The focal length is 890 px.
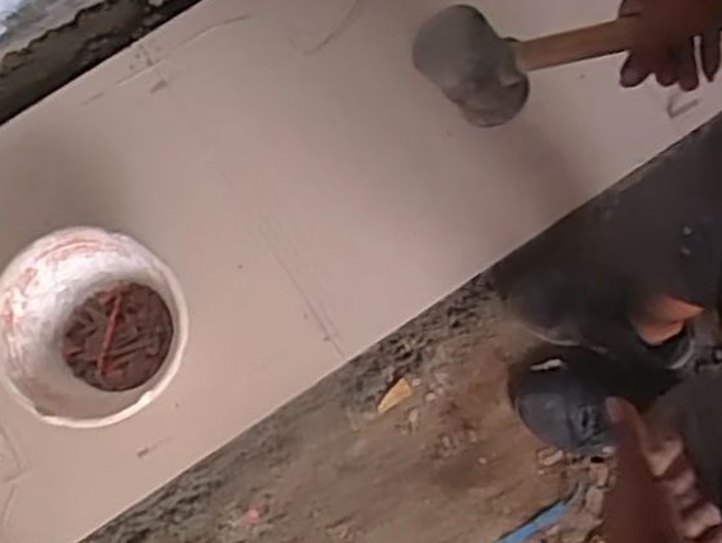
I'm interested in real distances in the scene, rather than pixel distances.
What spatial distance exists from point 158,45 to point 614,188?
2.350ft

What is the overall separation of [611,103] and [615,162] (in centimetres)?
8.6

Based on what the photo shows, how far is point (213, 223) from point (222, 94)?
0.198 meters

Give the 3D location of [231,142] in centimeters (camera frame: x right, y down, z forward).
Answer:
(-19.4, -19.3, 131.5)

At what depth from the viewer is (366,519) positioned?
1.261m

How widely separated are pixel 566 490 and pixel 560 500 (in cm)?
1.6

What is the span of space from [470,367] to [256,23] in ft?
2.001

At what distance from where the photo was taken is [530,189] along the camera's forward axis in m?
1.295

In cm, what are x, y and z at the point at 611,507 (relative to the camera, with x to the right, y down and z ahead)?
(15.9, 14.9, 56.8)

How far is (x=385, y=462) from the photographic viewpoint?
127.6 cm

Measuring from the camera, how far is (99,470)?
124.0 centimetres

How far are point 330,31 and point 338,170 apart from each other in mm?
219

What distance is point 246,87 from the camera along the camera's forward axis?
1.329 meters

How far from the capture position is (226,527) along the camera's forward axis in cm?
127.5

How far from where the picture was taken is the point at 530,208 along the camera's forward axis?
1289 millimetres

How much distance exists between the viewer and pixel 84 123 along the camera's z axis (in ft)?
4.322

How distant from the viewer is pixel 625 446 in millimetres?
584

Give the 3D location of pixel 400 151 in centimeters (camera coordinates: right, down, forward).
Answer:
(5.9, -18.0, 131.5)
